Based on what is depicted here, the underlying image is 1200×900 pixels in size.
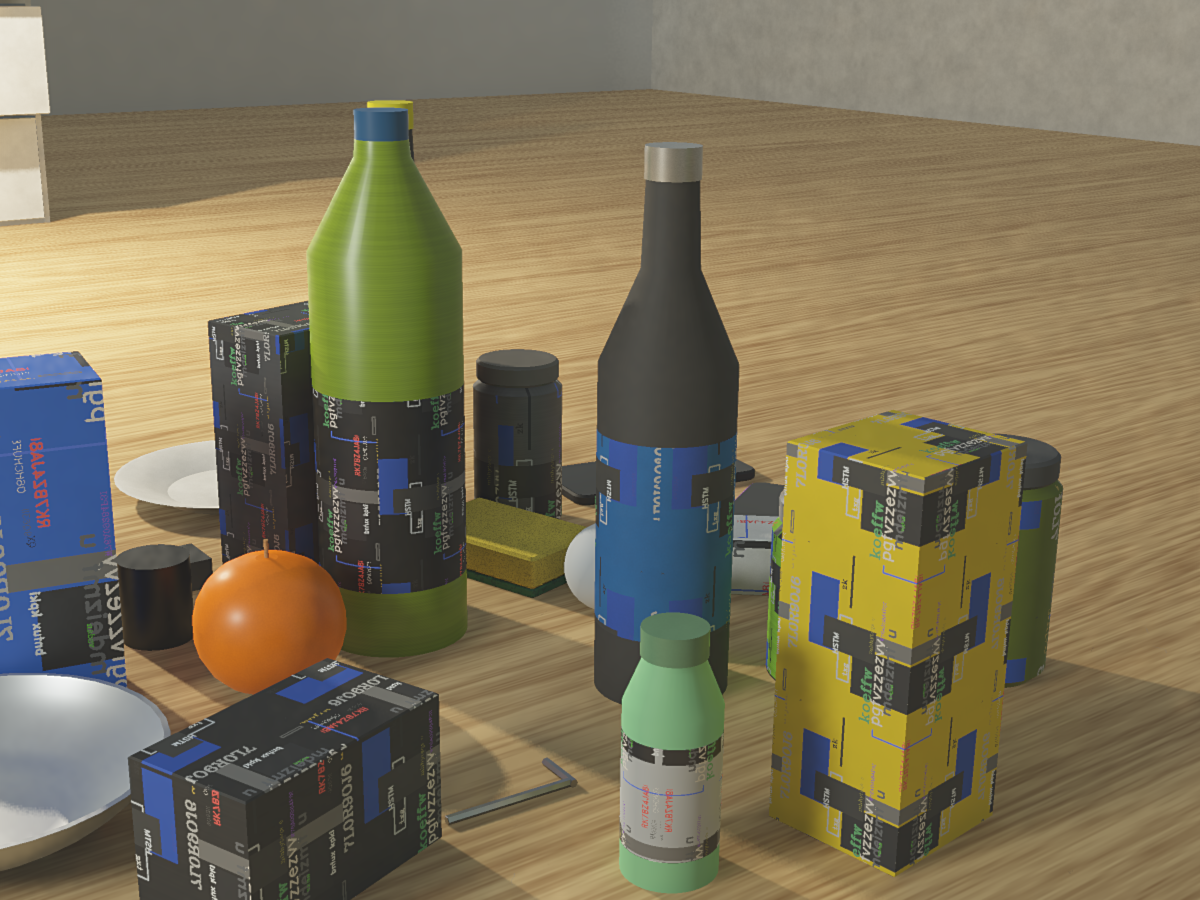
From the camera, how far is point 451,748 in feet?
2.682

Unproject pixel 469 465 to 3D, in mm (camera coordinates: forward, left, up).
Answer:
(1283, 106, -13)

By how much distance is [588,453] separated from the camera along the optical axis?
4.326ft

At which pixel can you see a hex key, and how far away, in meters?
[517,797], 0.763 meters

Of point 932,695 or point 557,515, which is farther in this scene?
point 557,515

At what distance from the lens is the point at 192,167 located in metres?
3.145

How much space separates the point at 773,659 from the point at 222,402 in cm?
36.4

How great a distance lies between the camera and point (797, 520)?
705 millimetres

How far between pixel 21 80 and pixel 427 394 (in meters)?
1.683

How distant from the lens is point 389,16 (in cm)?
471.3

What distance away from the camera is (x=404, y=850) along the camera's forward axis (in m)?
0.710

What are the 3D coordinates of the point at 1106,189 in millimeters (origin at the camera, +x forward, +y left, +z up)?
(2987, -959, 493)

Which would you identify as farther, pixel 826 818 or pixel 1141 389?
pixel 1141 389

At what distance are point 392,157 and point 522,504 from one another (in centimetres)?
32.3

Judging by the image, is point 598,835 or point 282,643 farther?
point 282,643

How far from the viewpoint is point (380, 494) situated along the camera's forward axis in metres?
0.895

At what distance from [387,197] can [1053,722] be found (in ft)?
1.513

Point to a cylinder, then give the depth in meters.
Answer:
(155, 596), 0.920 meters

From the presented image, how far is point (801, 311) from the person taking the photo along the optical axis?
1880mm
